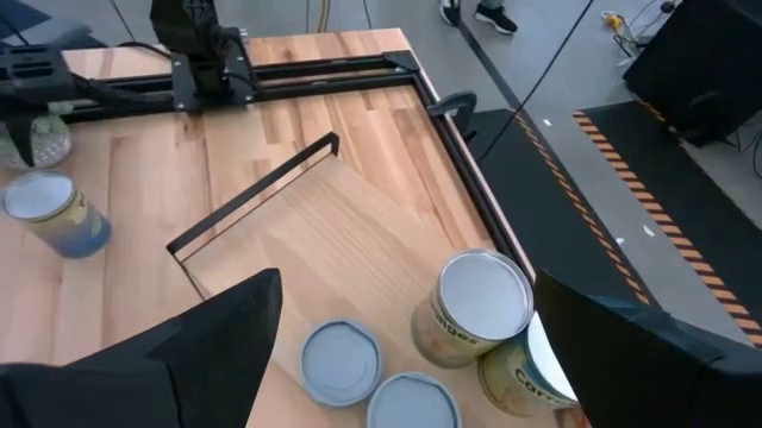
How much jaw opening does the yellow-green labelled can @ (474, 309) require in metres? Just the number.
0.063

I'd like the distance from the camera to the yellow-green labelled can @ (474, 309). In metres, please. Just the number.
0.265

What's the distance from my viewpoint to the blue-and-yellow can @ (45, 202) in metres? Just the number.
0.423

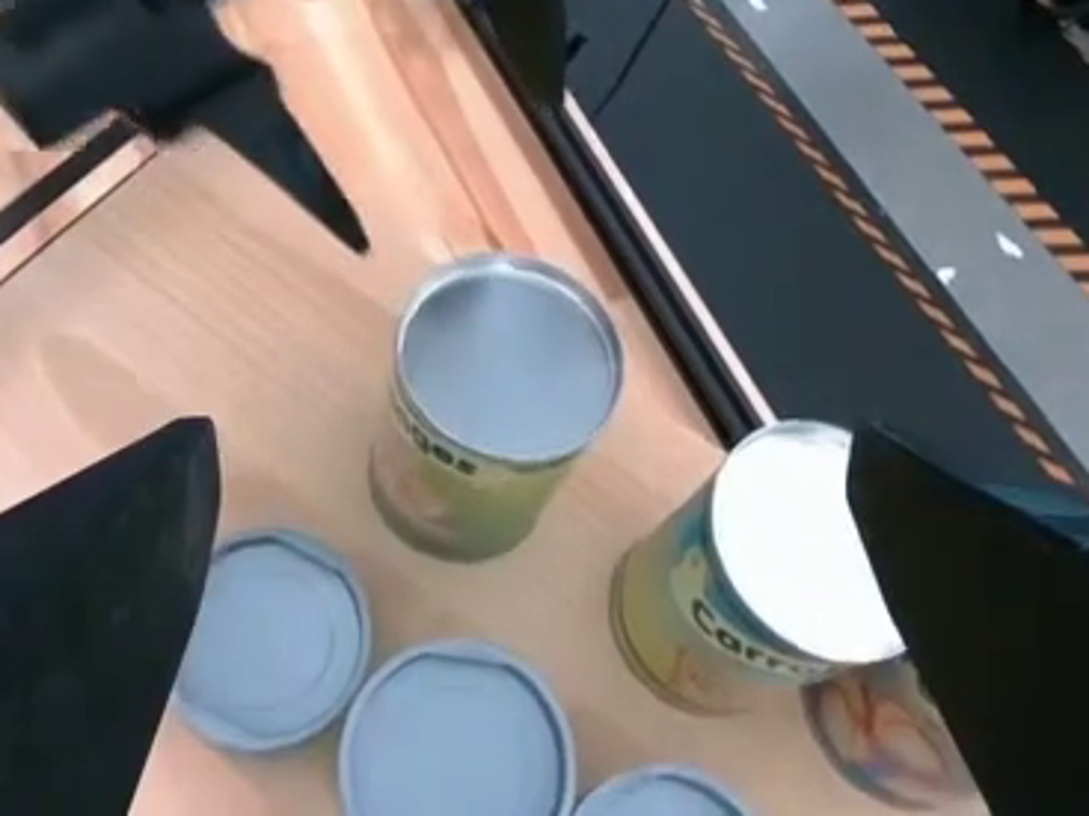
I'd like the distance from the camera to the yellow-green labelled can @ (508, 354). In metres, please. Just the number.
0.283

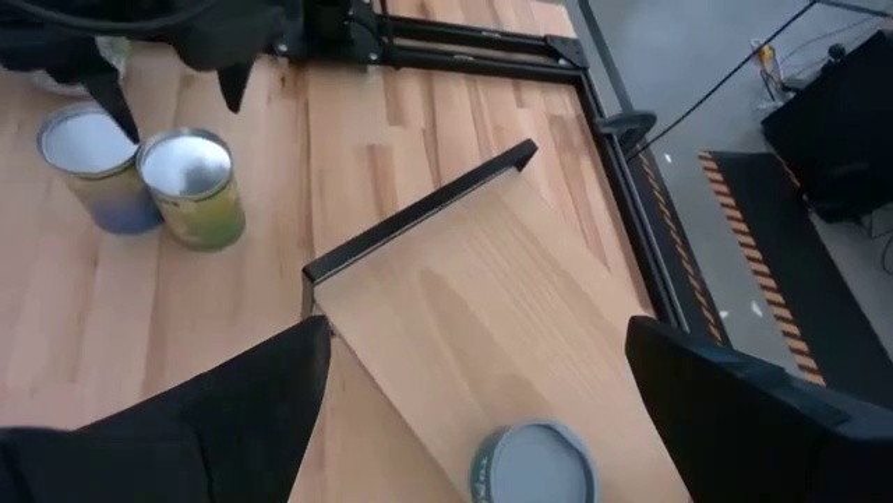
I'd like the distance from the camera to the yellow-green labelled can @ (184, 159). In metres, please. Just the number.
0.354

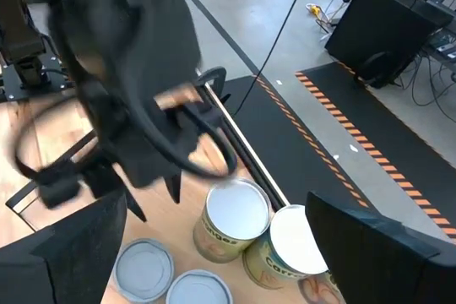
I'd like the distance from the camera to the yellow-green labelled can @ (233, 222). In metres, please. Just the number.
0.268

